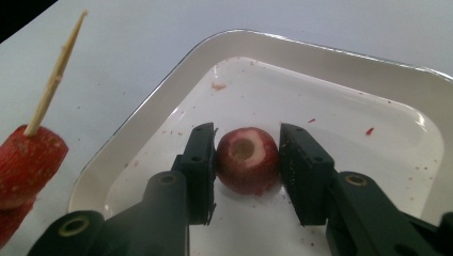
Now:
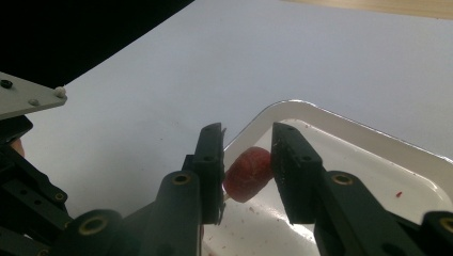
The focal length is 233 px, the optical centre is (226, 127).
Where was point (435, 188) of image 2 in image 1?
[417, 116]
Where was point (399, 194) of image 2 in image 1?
[369, 131]
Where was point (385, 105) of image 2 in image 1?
[352, 22]
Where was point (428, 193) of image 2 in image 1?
[409, 125]
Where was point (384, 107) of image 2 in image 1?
[350, 25]
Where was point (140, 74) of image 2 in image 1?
[64, 34]
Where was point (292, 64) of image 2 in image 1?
out of view
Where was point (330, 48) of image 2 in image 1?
out of view
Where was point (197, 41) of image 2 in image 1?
out of view
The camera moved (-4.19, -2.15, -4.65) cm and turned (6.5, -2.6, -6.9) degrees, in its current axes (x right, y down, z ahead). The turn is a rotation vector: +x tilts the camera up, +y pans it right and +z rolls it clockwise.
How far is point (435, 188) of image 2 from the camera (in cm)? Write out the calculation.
Same point in image 1: (417, 116)
Lens distortion: small
Corrected for the turn = (417, 116) rotated by (-6.5, 2.6, 6.9) degrees = (435, 167)
Disparity in y = 167 - 188 = -21 px
Pixels from centre = 167 - 127 = 40 px
Depth = (focal length * move down - pixels from centre * move ahead) / disparity = (233 * (-2.15) - 40 * (-4.65)) / (-21) = (-500.95 - (-186)) / (-21) = -314.95 / (-21) = 15.0 cm
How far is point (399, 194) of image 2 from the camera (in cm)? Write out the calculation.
Same point in image 1: (369, 131)
Lens distortion: small
Corrected for the turn = (369, 131) rotated by (-6.5, 2.6, 6.9) degrees = (383, 177)
Disparity in y = 177 - 194 = -17 px
Pixels from centre = 177 - 127 = 50 px
Depth = (focal length * move down - pixels from centre * move ahead) / disparity = (233 * (-2.15) - 50 * (-4.65)) / (-17) = (-500.95 - (-232.5)) / (-17) = -268.45 / (-17) = 15.8 cm
